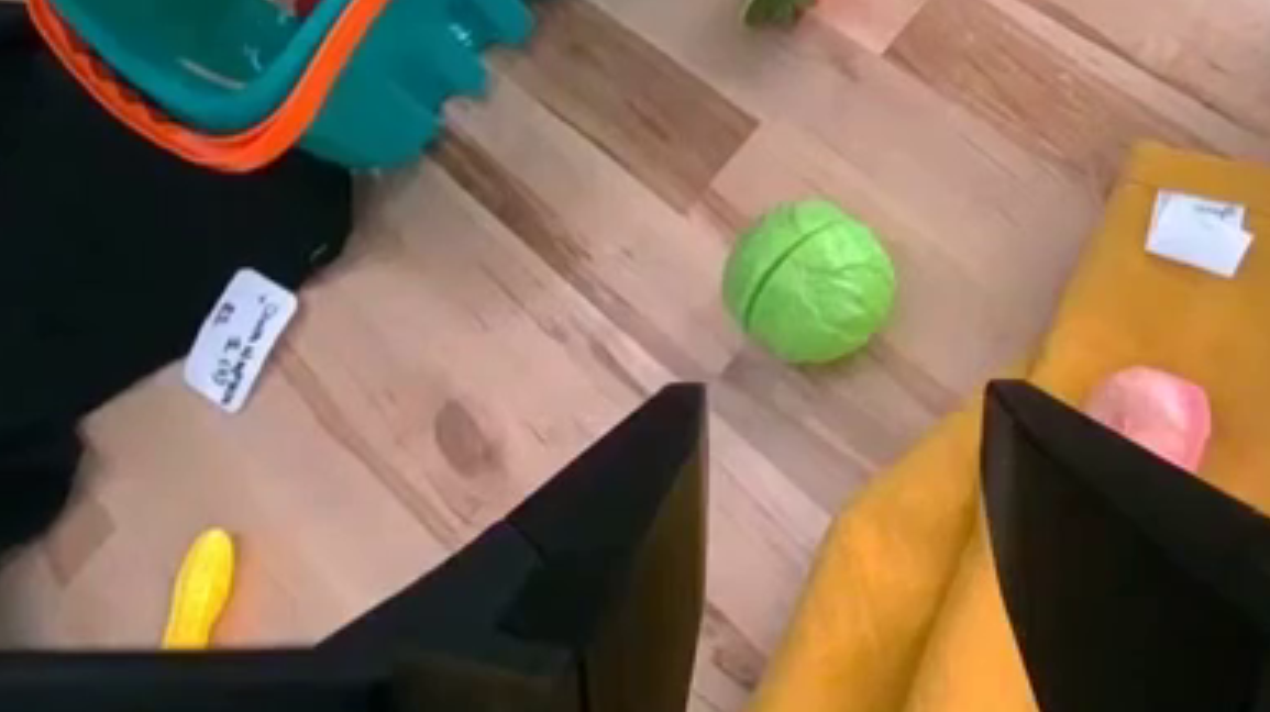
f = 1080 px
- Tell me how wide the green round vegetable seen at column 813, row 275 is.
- 5.0 centimeters
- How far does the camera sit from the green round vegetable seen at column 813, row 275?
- 31.7 centimeters
